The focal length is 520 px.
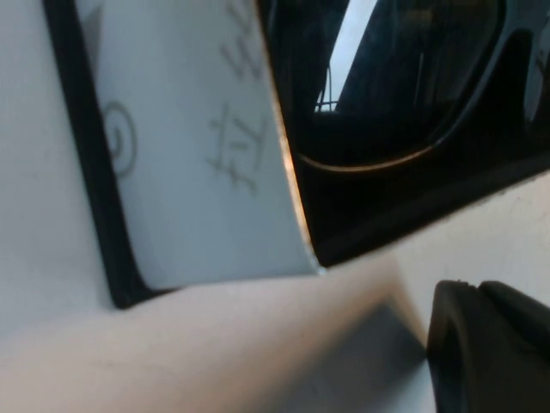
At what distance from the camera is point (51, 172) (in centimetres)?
7.9

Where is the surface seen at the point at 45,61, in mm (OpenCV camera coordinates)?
(-35, -23, 80)

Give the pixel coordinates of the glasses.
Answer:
(404, 86)

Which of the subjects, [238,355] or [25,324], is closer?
[25,324]

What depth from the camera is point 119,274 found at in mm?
82

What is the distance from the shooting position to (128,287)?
8.3cm

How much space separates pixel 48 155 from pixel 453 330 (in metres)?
0.07

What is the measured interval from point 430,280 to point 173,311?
7.7 centimetres

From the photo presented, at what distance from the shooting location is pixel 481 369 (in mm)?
78

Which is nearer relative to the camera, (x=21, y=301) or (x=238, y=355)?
(x=21, y=301)

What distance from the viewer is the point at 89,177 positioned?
0.08 meters

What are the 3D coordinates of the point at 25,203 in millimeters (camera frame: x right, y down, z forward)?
(-36, -1, 77)

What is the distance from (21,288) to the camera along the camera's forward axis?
0.07m

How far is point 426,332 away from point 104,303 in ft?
0.28

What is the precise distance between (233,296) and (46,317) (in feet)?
0.11

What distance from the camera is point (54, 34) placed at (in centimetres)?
7.9

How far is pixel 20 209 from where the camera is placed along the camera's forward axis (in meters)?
0.08
